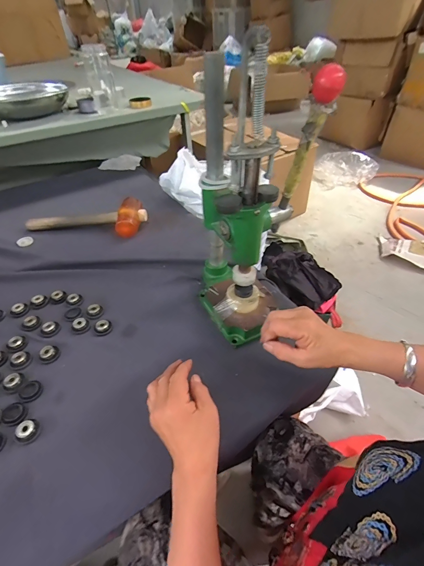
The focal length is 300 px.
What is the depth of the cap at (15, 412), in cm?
43.0
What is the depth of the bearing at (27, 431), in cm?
41.0
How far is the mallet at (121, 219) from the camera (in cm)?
76.9
